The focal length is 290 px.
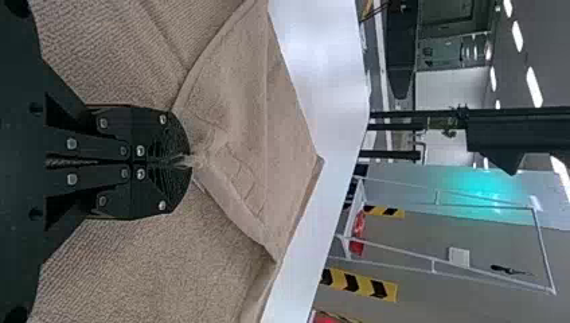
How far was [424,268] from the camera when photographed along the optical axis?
6.438ft

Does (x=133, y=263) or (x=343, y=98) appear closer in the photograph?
(x=133, y=263)

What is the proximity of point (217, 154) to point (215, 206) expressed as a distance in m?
0.048

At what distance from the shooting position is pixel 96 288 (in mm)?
171

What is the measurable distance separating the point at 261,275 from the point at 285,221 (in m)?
0.088

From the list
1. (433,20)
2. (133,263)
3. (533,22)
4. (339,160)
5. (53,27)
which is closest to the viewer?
(53,27)

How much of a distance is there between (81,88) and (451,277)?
2.216 m

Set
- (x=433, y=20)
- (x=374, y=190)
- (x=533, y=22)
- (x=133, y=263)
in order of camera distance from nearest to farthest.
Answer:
(x=133, y=263) < (x=374, y=190) < (x=533, y=22) < (x=433, y=20)

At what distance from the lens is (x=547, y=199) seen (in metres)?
2.082

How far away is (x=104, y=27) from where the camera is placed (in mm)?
168

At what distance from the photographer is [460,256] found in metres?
1.955

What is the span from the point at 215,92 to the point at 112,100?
0.087 metres

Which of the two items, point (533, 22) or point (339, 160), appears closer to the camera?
point (339, 160)

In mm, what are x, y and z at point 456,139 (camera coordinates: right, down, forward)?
(5536, -694, 9620)

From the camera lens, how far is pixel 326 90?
1.754ft

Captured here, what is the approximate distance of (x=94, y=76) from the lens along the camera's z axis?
0.165 metres

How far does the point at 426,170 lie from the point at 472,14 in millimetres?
6131

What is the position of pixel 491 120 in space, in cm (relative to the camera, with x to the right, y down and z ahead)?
(125.5, -24.7, 179.8)

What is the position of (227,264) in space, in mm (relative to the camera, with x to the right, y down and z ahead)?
(-59, 99, 277)

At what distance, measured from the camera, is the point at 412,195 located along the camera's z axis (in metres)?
2.375

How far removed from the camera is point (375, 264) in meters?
1.994

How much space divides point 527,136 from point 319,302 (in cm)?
198.4

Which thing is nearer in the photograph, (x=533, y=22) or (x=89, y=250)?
(x=89, y=250)
